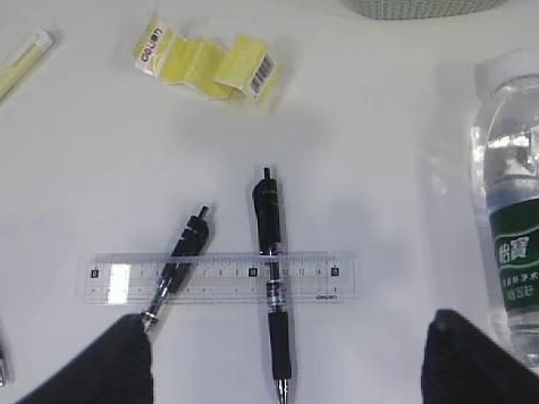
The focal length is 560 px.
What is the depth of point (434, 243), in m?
0.344
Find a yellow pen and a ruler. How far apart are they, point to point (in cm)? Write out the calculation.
Yellow pen: at (32, 50), depth ≈ 40.6 cm
Ruler: at (317, 277), depth ≈ 34.1 cm
Difference in the image plane ≈ 25.7 cm
Depth difference = 40.6 - 34.1 = 6.5 cm
Distance = sqrt(difference in the image plane^2 + depth difference^2) = sqrt(25.7^2 + 6.5^2) = 26.5 cm
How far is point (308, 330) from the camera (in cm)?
33.7
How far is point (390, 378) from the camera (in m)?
0.325
